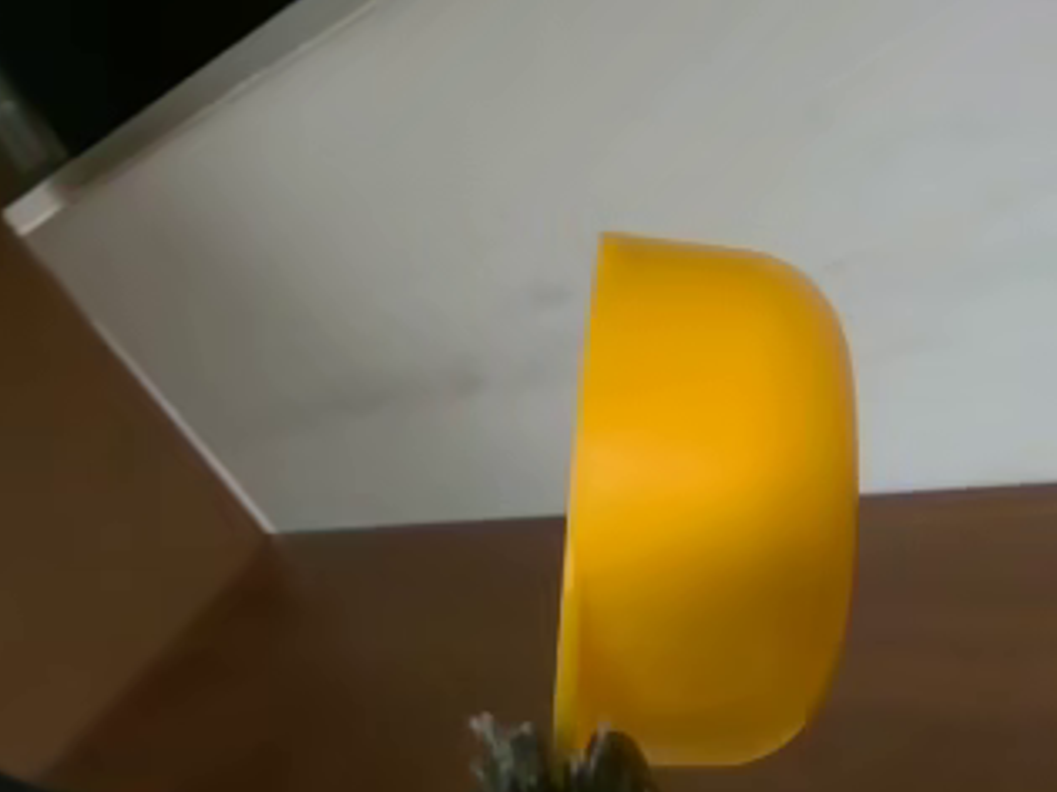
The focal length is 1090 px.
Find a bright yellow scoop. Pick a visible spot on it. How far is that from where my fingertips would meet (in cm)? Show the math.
Where the fingertips would meet: pixel (579, 784), depth: about 9.5 cm
Bright yellow scoop: pixel (713, 484), depth: about 10.6 cm
Ahead = object depth - fingertip depth = 10.6 - 9.5 = 1.1 cm
Right of the fingertips: about 1.3 cm
Down from the fingertips: about -2.5 cm
Total distance = sqrt(ahead^2 + right^2 + down^2) = sqrt(1.1^2 + 1.3^2 + (-2.5)^2) = 3.0 cm
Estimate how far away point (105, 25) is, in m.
0.864
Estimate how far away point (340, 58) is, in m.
0.637
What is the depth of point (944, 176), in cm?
48.4
